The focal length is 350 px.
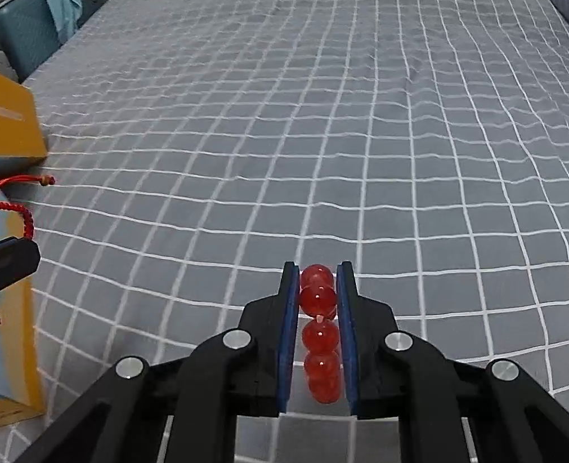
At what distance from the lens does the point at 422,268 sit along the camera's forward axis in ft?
0.860

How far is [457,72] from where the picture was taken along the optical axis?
0.460 metres

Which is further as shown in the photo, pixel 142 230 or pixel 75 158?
pixel 75 158

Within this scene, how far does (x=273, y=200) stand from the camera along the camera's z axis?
1.098 feet

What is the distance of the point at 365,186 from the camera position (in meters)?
0.331

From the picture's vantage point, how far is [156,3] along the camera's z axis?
83.0cm

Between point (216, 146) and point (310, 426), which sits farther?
point (216, 146)

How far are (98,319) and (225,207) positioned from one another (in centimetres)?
16.4

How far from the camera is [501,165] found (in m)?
0.323

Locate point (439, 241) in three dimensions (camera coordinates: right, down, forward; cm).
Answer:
(13.1, 1.1, 27.4)

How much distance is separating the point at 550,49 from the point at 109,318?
0.855 meters

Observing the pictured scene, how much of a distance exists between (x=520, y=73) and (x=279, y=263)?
518 millimetres

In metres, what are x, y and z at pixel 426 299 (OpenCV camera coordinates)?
(0.106, 0.054, 0.243)

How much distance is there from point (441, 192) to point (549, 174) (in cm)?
14.4

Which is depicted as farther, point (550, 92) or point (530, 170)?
point (550, 92)

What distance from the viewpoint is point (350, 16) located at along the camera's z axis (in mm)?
632

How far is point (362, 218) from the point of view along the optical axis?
306 mm
